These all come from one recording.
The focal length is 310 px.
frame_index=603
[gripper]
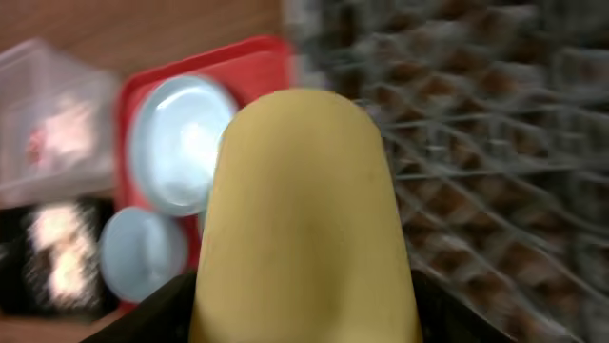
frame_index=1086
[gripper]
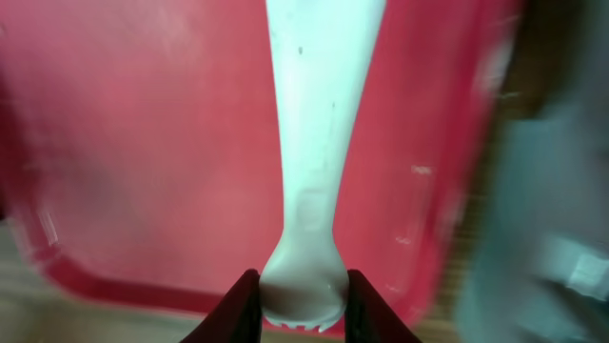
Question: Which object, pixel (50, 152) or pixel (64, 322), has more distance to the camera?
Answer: pixel (64, 322)

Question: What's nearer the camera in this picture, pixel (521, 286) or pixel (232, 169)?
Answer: pixel (521, 286)

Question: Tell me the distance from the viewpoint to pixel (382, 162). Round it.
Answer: 7 in

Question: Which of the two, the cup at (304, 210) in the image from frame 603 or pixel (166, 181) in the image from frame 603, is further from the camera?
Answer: pixel (166, 181) in the image from frame 603

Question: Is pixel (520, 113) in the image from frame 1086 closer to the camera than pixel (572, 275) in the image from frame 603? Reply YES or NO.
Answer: YES

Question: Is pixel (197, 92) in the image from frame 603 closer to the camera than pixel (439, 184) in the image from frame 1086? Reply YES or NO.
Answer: NO

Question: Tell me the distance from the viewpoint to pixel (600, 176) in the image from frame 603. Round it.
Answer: 10 in

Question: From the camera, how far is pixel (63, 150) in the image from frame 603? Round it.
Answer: 16 in

